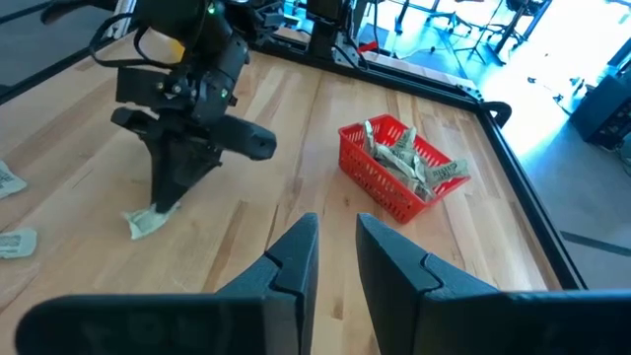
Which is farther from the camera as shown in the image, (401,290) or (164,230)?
(164,230)

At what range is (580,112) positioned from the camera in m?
2.936

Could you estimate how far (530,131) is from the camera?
2726 mm

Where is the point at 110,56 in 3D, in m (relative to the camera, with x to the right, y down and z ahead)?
(-0.338, -0.199, 0.531)

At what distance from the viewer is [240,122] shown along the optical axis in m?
0.293

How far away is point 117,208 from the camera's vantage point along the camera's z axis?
0.325 meters

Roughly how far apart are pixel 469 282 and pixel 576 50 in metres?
4.785

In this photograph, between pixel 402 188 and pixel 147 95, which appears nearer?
pixel 147 95

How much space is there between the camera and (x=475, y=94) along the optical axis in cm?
71.3

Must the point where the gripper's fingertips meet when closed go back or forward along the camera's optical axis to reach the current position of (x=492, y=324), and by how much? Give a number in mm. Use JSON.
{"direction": "back", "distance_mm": 71}

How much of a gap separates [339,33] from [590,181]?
2.604 m

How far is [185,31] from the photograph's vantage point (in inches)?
10.77

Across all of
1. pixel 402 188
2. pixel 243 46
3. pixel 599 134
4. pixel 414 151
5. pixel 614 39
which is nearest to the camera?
pixel 243 46

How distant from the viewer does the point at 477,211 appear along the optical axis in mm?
454

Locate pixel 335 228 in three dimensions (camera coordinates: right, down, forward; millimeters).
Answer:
(26, 61, 373)

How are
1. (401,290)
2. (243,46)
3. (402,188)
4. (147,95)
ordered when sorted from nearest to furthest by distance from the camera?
(401,290) → (147,95) → (243,46) → (402,188)

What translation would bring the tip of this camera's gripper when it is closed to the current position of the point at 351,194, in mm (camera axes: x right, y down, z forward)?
(39, 6, 311)

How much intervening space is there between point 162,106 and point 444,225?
0.355m

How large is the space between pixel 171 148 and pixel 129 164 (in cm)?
9.2

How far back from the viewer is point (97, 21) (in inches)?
95.58

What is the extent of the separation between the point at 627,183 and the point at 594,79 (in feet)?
5.173

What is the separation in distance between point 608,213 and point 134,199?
2.758 meters

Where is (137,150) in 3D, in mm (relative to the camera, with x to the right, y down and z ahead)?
(-214, -31, 389)

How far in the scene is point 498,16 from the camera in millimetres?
3800

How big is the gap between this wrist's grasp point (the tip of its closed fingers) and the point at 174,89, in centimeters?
22.7

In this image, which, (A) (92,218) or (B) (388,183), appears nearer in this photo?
(A) (92,218)

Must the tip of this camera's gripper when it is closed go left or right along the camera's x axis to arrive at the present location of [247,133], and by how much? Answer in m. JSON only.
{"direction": "left", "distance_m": 0.069}
